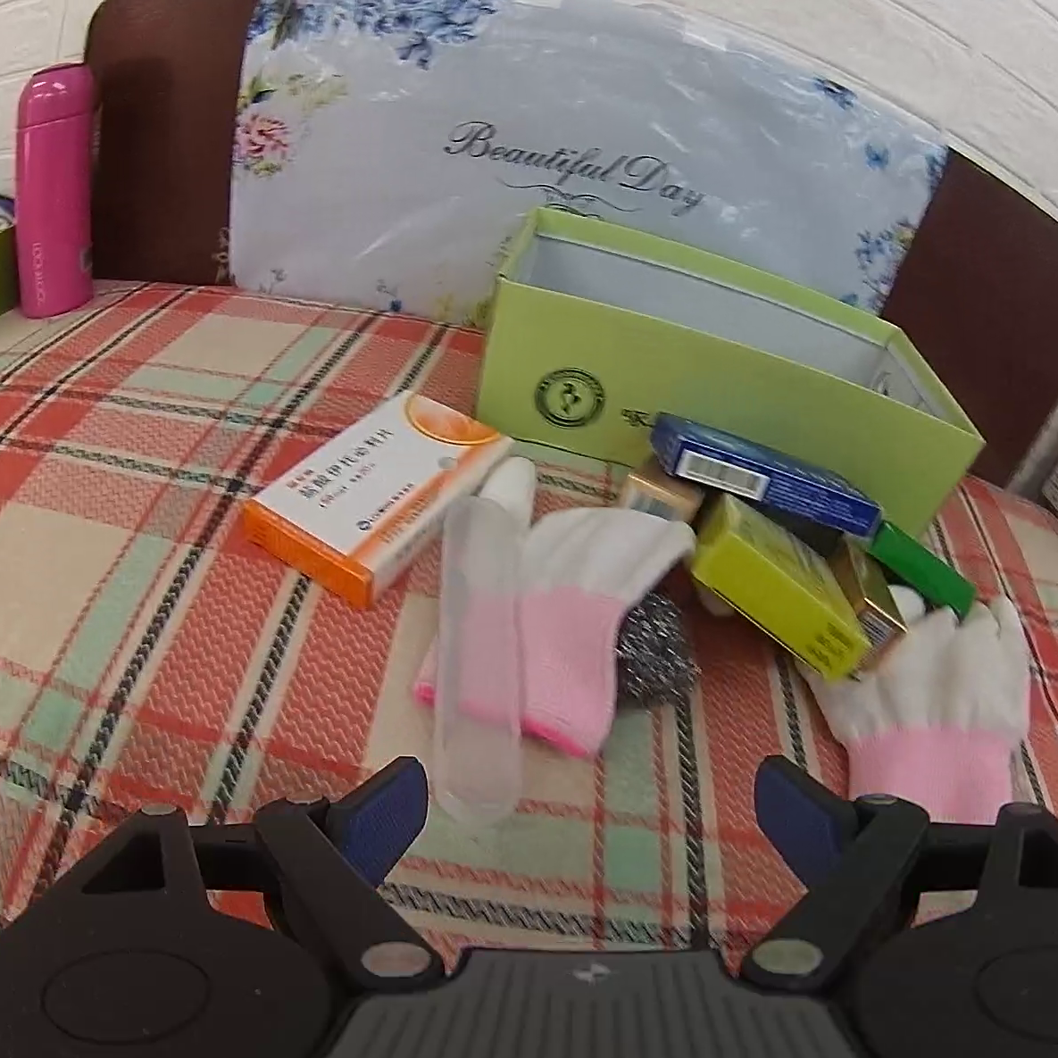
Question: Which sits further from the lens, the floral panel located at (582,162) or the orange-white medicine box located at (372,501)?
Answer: The floral panel.

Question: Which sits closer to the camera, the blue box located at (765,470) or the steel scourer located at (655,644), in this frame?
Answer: The steel scourer.

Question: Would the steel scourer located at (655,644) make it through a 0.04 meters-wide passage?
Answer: Yes.

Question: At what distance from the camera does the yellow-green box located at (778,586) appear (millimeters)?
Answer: 215 millimeters.

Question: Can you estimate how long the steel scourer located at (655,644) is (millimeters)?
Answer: 39 millimeters.

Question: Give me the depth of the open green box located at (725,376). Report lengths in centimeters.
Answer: 30.6 centimeters.

